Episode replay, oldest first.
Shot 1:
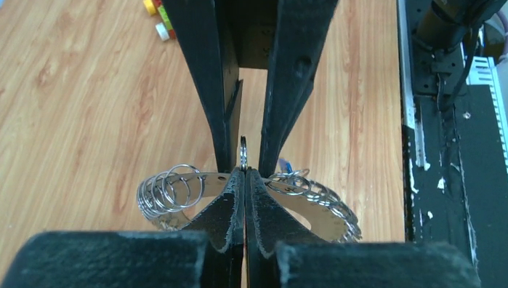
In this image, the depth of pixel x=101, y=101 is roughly 47.4 centimetres.
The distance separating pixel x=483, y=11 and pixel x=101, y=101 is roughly 51.5 centimetres.
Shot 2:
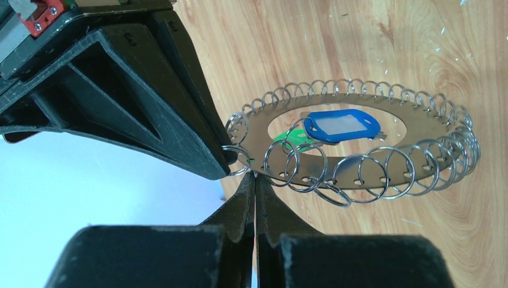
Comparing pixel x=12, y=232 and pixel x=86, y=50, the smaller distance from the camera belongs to pixel x=86, y=50.
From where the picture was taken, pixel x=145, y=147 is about 12.7 centimetres away.
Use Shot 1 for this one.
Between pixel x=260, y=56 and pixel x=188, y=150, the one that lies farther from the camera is pixel x=188, y=150.
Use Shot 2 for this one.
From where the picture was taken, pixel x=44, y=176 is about 50.9 centimetres away.
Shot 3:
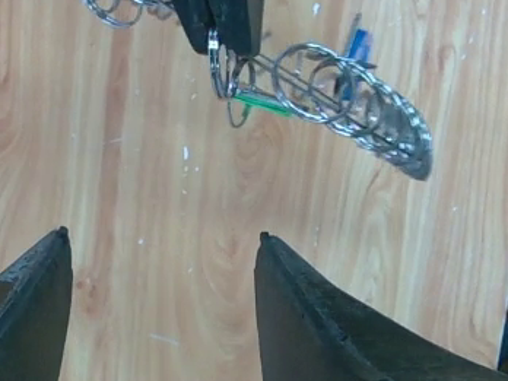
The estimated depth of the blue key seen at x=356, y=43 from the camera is 40.5 centimetres.
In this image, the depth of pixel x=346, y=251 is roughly 42.0 centimetres.
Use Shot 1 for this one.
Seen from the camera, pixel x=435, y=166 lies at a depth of 40.8 centimetres.
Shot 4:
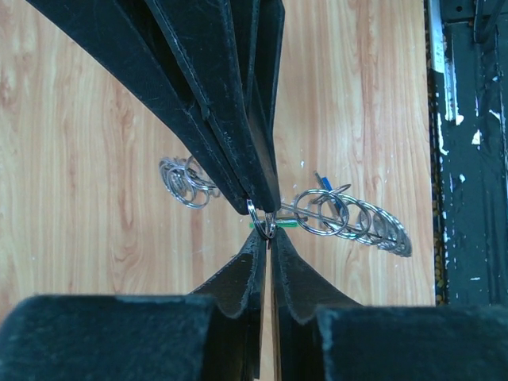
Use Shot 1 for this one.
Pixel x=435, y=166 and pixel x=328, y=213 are 30.4 centimetres apart.
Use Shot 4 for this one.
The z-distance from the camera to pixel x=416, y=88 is 36.5 centimetres.
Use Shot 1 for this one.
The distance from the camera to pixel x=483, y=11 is 35.5 centimetres.
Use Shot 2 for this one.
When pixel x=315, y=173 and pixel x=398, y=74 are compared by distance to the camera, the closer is pixel x=315, y=173.
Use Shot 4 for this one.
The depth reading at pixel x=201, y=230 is 41.6 centimetres.
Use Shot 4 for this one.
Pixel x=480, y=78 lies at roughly 34.8 centimetres from the camera.
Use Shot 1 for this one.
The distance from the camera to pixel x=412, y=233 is 38.0 centimetres.
